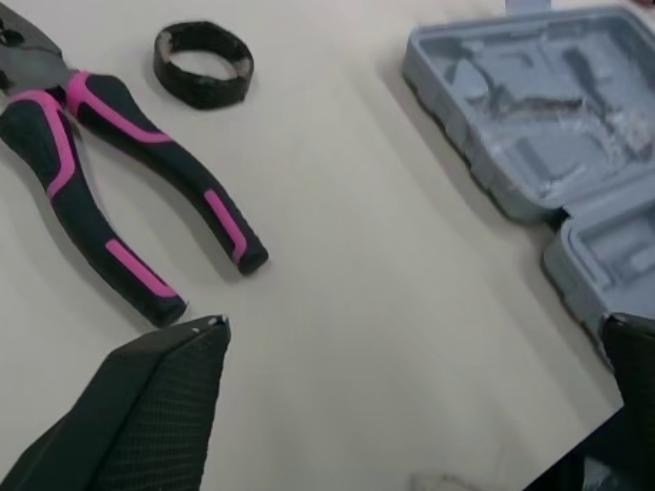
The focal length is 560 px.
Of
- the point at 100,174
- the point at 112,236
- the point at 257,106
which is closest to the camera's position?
the point at 112,236

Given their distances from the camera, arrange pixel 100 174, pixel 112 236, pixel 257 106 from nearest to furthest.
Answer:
1. pixel 112 236
2. pixel 100 174
3. pixel 257 106

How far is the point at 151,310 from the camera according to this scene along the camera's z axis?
0.186 m

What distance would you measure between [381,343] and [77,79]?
0.499 feet

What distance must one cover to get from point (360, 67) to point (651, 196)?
0.165 meters

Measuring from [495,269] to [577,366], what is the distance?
5.4cm

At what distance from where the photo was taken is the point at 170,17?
0.279 metres

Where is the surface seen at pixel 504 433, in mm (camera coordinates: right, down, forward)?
(69, 73, 211)

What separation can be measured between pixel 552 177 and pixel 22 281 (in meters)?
0.236

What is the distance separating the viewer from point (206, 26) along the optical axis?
263 millimetres

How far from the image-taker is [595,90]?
0.326 m

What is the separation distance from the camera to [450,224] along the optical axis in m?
0.254

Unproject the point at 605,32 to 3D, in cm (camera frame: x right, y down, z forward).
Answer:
(17.9, -13.7, 35.8)

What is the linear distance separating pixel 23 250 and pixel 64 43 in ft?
0.339

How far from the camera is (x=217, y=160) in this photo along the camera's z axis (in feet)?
0.796

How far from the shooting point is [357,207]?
0.247 metres

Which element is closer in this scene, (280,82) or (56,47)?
(56,47)

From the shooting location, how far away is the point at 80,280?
0.653ft

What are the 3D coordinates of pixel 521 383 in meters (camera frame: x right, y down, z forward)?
(0.079, 0.057, 0.223)

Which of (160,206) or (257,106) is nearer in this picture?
(160,206)

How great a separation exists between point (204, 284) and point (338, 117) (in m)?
0.107

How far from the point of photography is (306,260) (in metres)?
0.229
